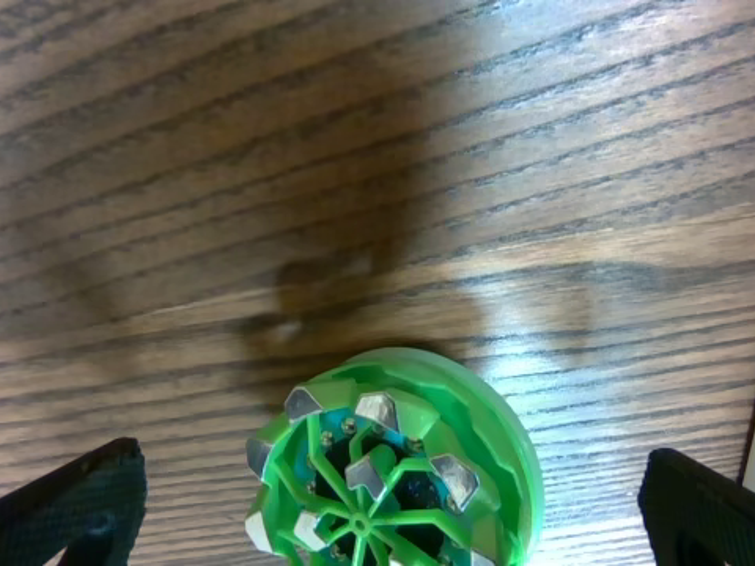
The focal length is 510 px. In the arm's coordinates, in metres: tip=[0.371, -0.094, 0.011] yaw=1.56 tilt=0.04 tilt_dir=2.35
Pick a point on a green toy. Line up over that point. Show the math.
Green toy: pixel (392, 463)
Going straight down, the gripper lands at: (392, 465)
Error right in the image ≈ 0.000 m
Error up in the image ≈ 0.009 m
Image right, in the arm's axes = (cos(yaw), sin(yaw)) = (cos(1.56), sin(1.56)) = (0.011, 1.000)
Image up, in the arm's axes = (-sin(yaw), cos(yaw)) = (-1.000, 0.011)
Move = error right * image right + error up * image up = 0.000 * (0.011, 1.000) + 0.009 * (-1.000, 0.011) = (-0.009, 0.000) m
Target = tip + move = (0.371, -0.094) + (-0.009, 0.000) = (0.362, -0.094) m
Length of the move = sqrt((-0.009)^2 + 0.000^2) = 0.009 m
Already lined up (within 0.02 m)? 0.009 < 0.02, so yes
